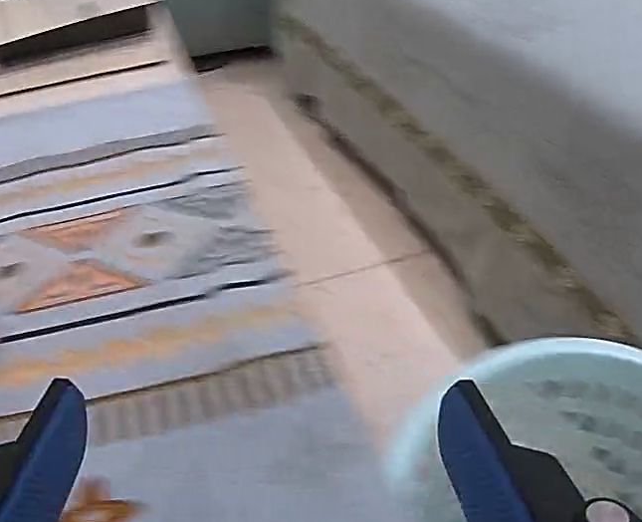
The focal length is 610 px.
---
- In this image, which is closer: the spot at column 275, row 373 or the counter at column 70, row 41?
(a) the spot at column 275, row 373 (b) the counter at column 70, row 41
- a
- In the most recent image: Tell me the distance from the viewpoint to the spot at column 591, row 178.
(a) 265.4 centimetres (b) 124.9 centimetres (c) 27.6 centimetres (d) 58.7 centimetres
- d
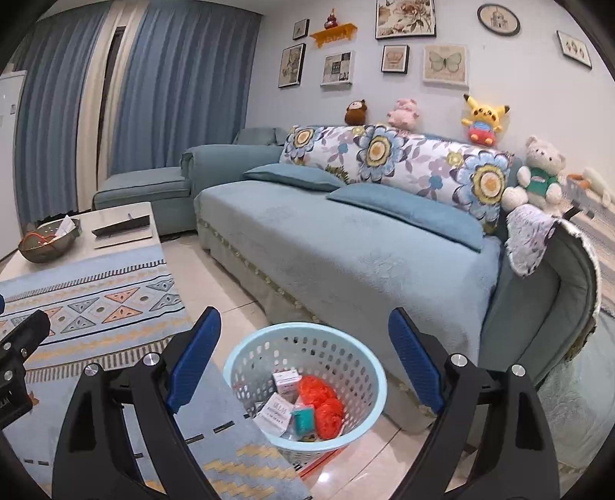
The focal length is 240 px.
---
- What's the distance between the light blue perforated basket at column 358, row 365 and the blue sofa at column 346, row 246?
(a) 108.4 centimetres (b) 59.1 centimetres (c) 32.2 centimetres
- c
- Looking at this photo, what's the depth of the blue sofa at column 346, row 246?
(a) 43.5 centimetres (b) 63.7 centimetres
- b
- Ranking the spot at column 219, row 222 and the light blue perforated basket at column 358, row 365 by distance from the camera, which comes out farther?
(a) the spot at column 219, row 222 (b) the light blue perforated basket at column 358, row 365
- a
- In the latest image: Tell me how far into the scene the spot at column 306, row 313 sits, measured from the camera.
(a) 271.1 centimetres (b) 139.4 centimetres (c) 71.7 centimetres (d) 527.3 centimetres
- c
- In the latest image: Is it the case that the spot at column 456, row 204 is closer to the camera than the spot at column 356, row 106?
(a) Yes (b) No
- a
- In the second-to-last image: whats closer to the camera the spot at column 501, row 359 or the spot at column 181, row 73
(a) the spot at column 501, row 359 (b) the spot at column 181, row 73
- a
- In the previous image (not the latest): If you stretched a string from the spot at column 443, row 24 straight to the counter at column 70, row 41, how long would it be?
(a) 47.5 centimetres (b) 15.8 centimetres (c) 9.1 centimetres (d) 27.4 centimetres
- a
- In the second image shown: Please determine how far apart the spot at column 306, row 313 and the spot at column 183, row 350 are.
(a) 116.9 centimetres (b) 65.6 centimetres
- b
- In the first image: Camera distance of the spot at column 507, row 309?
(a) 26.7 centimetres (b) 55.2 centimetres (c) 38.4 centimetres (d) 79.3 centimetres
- d
